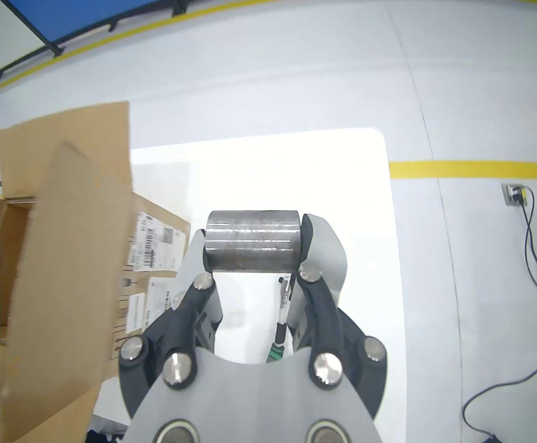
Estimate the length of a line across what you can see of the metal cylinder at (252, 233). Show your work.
Actual span ≈ 3.6 cm
Endpoints: (252, 210), (252, 271)
Apparent span = 271 - 210 = 61 px
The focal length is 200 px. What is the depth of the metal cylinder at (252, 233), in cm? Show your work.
Distance = focal length * actual span / apparent span = 200 * 3.6 / 61 = 11.8 cm
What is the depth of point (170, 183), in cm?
44.1
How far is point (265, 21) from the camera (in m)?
1.435
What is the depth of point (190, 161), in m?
0.445
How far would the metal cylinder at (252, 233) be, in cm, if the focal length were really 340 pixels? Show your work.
Distance = focal length * actual span / apparent span = 340 * 3.6 / 61 = 20.1 cm
